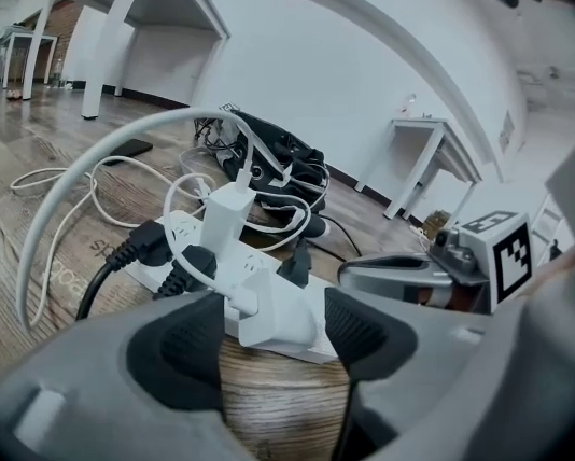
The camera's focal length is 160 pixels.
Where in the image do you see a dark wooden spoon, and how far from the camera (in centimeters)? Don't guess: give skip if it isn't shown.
skip
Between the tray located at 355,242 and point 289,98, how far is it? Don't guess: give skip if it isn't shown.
skip
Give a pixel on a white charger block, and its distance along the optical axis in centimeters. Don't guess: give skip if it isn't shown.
269,312, 8.8cm
